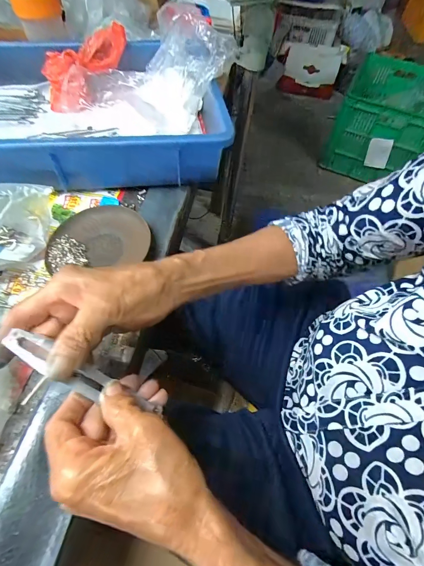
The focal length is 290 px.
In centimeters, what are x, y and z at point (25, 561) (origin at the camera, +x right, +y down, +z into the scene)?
(-12.0, 17.8, 18.7)

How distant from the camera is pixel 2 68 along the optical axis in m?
0.54

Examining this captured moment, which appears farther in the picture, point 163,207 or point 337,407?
point 163,207

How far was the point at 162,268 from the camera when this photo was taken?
0.22 metres

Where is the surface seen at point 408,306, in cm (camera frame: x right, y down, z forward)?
(13.5, 1.6, 20.1)

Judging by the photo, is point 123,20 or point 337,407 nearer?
point 337,407

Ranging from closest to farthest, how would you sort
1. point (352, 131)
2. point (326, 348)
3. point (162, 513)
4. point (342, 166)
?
point (162, 513), point (326, 348), point (352, 131), point (342, 166)

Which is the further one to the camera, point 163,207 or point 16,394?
point 163,207

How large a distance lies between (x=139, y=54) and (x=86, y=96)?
0.13m

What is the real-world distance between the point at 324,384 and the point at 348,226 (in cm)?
14.9

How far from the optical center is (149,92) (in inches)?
19.41

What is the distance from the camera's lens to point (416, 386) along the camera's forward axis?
8.00 inches

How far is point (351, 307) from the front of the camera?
11.34 inches

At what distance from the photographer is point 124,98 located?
19.59 inches

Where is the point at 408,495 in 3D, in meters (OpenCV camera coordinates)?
(0.126, 0.136, 0.187)

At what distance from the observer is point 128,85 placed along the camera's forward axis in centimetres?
49.4

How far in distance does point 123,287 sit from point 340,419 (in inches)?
8.11

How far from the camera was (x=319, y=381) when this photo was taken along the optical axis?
270 millimetres

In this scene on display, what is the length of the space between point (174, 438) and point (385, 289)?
24.5cm

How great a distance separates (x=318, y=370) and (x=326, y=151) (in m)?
1.64

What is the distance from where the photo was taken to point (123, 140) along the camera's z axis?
339mm

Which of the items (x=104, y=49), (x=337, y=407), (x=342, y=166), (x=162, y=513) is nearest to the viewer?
(x=162, y=513)

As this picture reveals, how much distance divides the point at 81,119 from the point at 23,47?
0.567 ft
